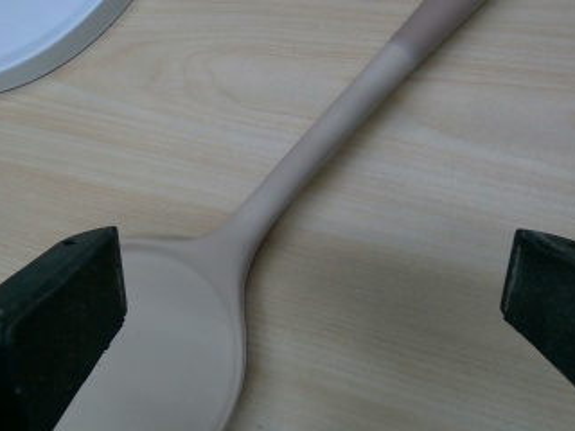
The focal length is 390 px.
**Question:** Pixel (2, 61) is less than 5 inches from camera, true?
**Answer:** No.

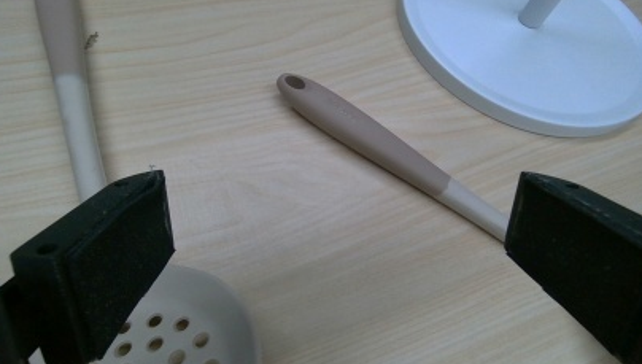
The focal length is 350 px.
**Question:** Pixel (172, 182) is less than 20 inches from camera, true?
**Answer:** Yes.

